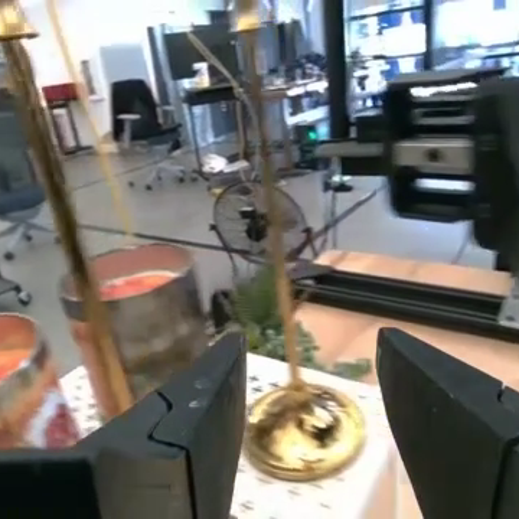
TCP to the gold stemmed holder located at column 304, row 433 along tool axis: 9.1 cm
